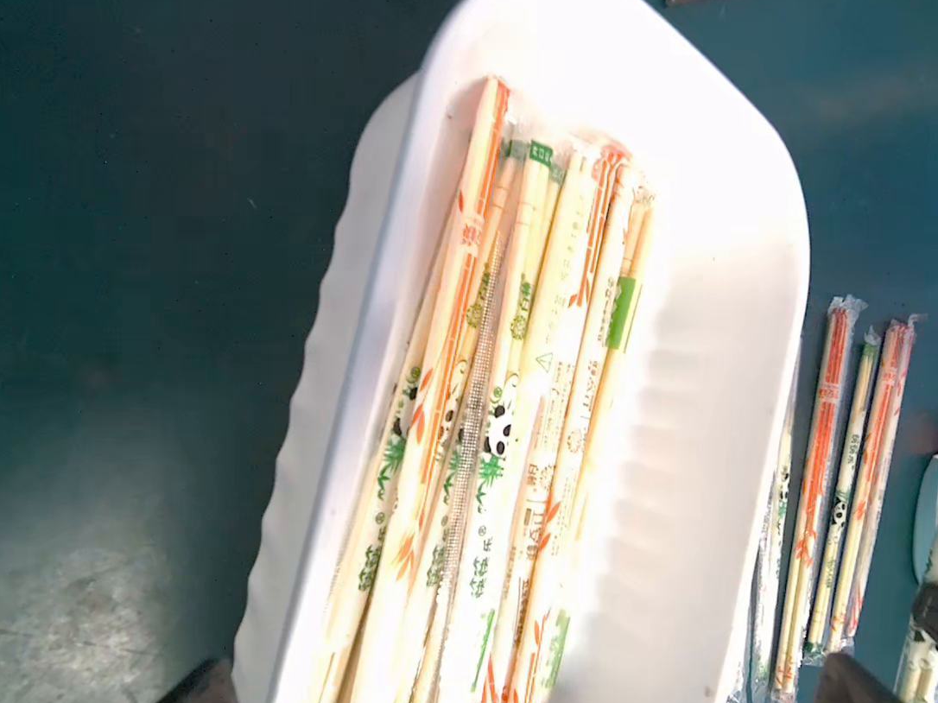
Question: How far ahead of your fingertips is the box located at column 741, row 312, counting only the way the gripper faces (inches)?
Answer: Around 5.0 inches.

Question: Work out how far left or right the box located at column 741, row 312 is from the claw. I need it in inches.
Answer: Right 3.1 inches.

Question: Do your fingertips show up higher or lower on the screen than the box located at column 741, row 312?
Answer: Lower.

